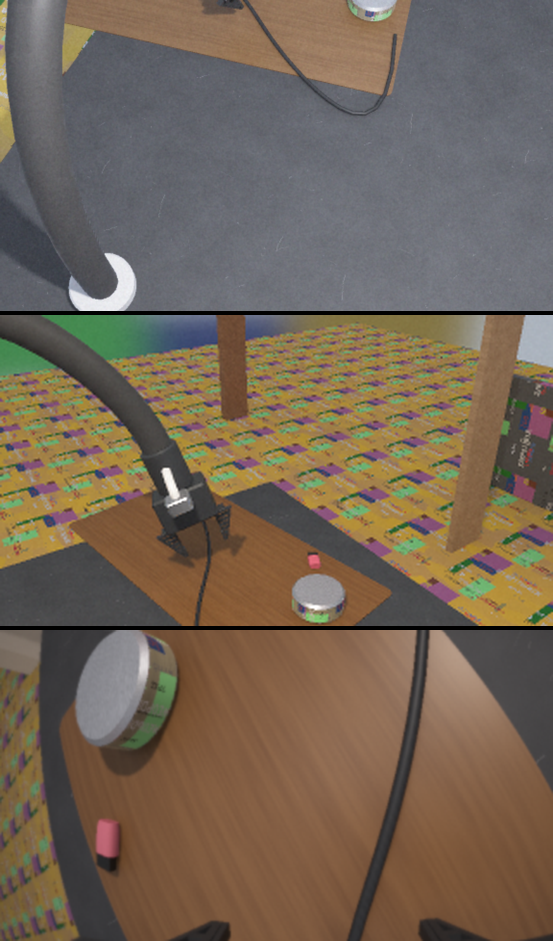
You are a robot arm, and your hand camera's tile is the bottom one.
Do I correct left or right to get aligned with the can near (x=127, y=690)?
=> left
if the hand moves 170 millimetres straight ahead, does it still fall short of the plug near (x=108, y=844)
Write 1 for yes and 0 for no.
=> 0
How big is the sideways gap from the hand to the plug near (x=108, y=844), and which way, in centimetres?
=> 15.8 to the left
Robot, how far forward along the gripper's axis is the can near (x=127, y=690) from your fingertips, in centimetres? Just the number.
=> 7.7
